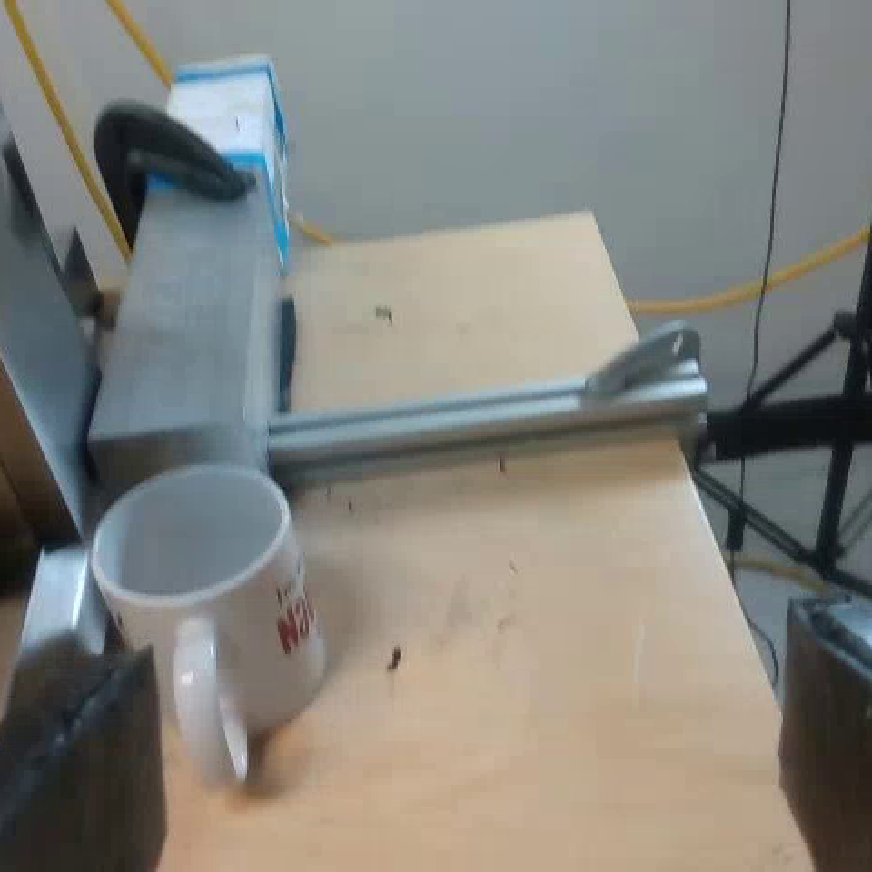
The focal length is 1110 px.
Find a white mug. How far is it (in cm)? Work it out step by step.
Pixel: (198, 573)
Edges: (159, 477), (281, 722)
Size in the image = sqrt((281 - 159)^2 + (722 - 477)^2) = 274 px
True size: about 12.0 cm
Distance from the camera = focal length * true size / size in the image = 1110 * 12.0 / 274 = 48.6 cm
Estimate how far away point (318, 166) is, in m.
1.30
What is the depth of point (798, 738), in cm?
10.7
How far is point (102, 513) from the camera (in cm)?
54.6
